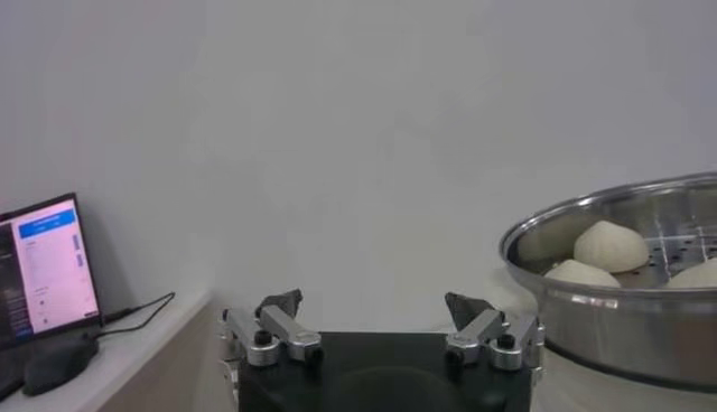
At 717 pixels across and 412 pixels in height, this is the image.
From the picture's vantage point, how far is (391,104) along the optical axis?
0.638 meters

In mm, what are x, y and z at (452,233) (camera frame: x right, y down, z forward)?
(167, 47, 673)

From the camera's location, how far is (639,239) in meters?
0.427

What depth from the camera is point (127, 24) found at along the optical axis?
63.1 cm

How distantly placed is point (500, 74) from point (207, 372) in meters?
0.783

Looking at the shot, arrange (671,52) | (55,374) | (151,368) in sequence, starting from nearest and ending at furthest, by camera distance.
(55,374) < (671,52) < (151,368)

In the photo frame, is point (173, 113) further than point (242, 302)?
No

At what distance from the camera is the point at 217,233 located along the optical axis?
68.4cm

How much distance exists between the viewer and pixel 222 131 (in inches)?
25.76

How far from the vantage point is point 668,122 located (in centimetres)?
61.0

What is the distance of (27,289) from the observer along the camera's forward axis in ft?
2.184

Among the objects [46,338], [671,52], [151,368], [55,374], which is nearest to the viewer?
[55,374]

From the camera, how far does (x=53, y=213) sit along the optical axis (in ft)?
2.189

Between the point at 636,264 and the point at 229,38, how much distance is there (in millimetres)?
682

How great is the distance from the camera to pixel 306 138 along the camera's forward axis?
2.139ft

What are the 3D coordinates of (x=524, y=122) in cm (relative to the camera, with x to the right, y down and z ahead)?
(28.4, -14.6, 63.3)

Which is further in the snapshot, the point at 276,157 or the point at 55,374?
the point at 276,157

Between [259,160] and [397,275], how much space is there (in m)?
0.328

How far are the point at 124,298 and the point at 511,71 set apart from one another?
0.827m

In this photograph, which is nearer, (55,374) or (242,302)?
(55,374)

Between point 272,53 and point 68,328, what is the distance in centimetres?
61.0

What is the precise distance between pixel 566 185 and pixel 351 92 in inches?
16.22

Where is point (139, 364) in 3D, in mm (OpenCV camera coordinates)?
(-286, 203, 472)
